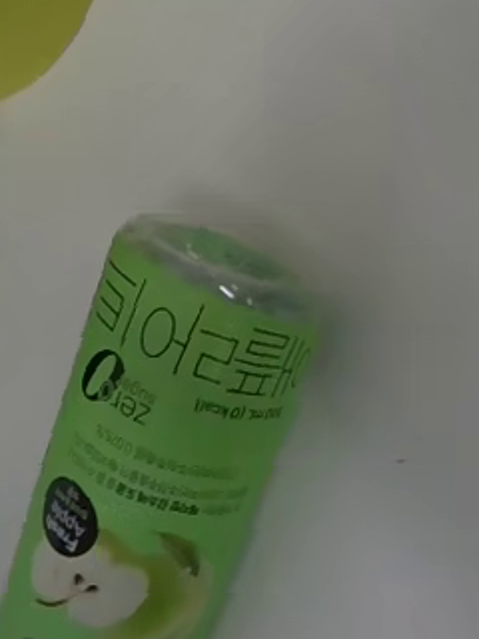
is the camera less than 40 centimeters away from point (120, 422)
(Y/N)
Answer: Y
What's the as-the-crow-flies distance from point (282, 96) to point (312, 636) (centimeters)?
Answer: 17 centimeters
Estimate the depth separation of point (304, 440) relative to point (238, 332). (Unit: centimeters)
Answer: 5 centimeters
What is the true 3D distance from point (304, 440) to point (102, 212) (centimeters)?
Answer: 11 centimeters
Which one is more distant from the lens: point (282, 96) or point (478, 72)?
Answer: Point (282, 96)
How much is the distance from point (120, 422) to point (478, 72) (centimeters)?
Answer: 13 centimeters
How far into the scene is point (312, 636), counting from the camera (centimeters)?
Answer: 25 centimeters
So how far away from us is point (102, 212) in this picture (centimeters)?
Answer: 29 centimeters
